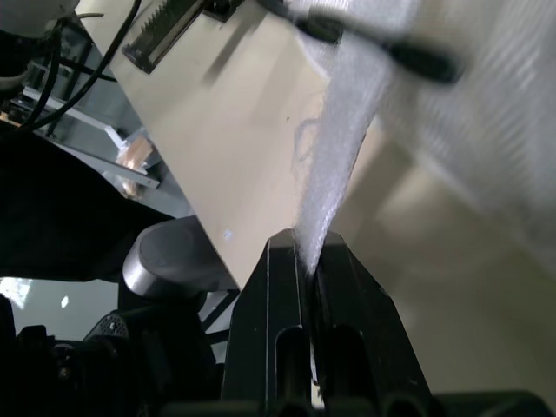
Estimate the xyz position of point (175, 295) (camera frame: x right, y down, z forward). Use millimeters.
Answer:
(-107, 85, 348)

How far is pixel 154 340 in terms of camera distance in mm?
280

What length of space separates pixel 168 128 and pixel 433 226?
0.548 ft

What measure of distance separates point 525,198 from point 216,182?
0.125 m

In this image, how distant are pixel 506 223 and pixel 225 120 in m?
0.133

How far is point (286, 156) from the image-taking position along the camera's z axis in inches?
5.66

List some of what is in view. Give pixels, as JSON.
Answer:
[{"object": "strap", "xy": [337, 169]}]

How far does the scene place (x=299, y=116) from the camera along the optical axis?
0.475 ft

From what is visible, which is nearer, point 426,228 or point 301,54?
point 426,228

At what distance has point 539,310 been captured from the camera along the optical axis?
88 mm

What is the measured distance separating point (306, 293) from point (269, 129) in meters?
0.097

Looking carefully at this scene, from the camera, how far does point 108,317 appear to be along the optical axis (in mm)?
289

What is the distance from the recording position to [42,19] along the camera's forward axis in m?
0.219

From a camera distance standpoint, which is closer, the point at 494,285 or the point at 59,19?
the point at 494,285

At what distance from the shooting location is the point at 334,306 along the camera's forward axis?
2.60 inches

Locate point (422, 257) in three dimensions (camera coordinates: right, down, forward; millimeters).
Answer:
(46, 14, 108)

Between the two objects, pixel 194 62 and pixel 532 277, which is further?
pixel 194 62

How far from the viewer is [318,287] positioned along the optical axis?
0.235ft
